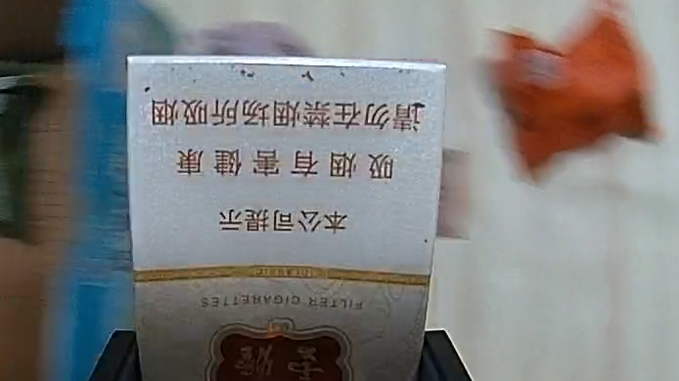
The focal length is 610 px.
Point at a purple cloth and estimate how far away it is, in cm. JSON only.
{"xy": [248, 40], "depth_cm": 31.3}
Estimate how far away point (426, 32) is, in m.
0.29
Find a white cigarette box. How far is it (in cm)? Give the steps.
Position in the image: (288, 250)
Endpoints: (133, 299), (428, 303)
Span in the image = √((428 − 133)² + (303 − 299)²) = 295 px
Physical span ≈ 5.1 cm
Depth = focal length × physical span / span in the image = 610 × 5.1 / 295 = 10.5 cm
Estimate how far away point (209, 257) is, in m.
0.10
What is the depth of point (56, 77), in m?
0.33
